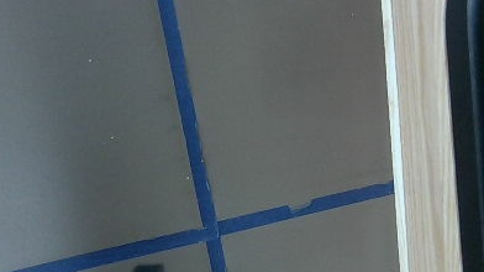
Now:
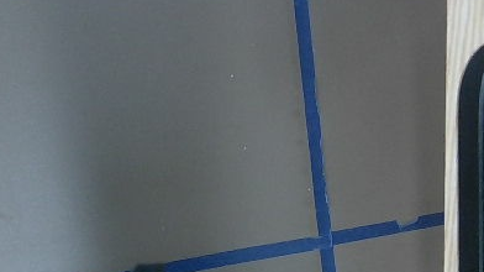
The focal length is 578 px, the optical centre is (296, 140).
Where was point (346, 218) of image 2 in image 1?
[231, 206]
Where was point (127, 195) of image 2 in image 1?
out of view
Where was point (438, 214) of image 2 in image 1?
[335, 195]
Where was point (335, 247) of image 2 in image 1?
[222, 238]
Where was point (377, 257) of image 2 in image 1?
[270, 246]
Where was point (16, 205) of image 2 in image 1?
out of view
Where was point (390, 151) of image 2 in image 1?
[275, 132]
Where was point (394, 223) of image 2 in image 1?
[285, 208]
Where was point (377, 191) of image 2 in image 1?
[263, 175]
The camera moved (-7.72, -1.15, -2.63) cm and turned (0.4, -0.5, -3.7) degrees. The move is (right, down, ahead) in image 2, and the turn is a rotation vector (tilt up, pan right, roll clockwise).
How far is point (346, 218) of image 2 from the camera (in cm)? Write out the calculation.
Same point in image 1: (231, 206)
Lens distortion: small
With the camera's turn undone = (231, 206) rotated by (-0.4, 0.5, 3.7) degrees = (232, 206)
Shift in x = 232 - 346 = -114 px
Pixels from centre = 232 - 296 = -64 px
Depth = (focal length × move right - pixels from centre × move ahead) / shift = (578 × (-7.72) - (-64) × (-2.63)) / (-114) = (-4462.16 - 168.32) / (-114) = -4630.48 / (-114) = 40.6 cm
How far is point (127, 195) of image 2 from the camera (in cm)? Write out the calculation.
Same point in image 1: out of view, so can't triangulate
Estimated depth ≈ 37.4 cm
